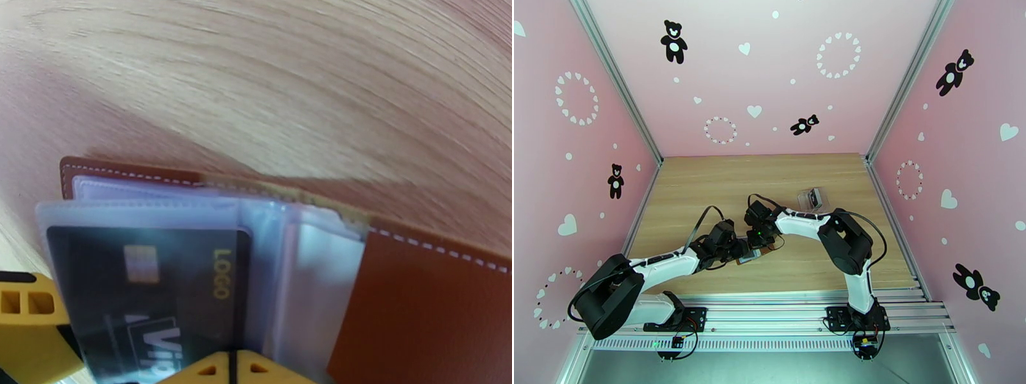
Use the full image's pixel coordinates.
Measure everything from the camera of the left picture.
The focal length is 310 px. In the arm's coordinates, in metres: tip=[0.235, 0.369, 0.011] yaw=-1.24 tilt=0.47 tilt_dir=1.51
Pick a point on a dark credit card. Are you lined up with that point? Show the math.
Dark credit card: at (146, 287)
Where the gripper would land: (245, 352)
Error right in the image: about -0.021 m
Error up in the image: about 0.031 m
Image right, in the arm's axes = (cos(yaw), sin(yaw)) = (cos(-1.24), sin(-1.24)) = (0.325, -0.946)
Image up, in the arm's axes = (-sin(yaw), cos(yaw)) = (0.946, 0.325)
Move = error right * image right + error up * image up = -0.021 * (0.325, -0.946) + 0.031 * (0.946, 0.325) = (0.023, 0.030) m
Target = tip + move = (0.235, 0.369) + (0.023, 0.030) = (0.258, 0.399) m
Distance to move = sqrt(0.023^2 + 0.030^2) = 0.038 m
Lined up (within 0.02 m)? 0.038 >= 0.02, so no
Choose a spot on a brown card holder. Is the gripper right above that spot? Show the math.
Brown card holder: at (425, 295)
Where the gripper would land: (245, 352)
Error right in the image: about 0.048 m
Error up in the image: about 0.036 m
Image right, in the arm's axes = (cos(yaw), sin(yaw)) = (cos(-1.24), sin(-1.24)) = (0.325, -0.946)
Image up, in the arm's axes = (-sin(yaw), cos(yaw)) = (0.946, 0.325)
Move = error right * image right + error up * image up = 0.048 * (0.325, -0.946) + 0.036 * (0.946, 0.325) = (0.050, -0.034) m
Target = tip + move = (0.235, 0.369) + (0.050, -0.034) = (0.285, 0.335) m
Distance to move = sqrt(0.050^2 + (-0.034)^2) = 0.060 m
Lined up (within 0.02 m)? 0.060 >= 0.02, so no
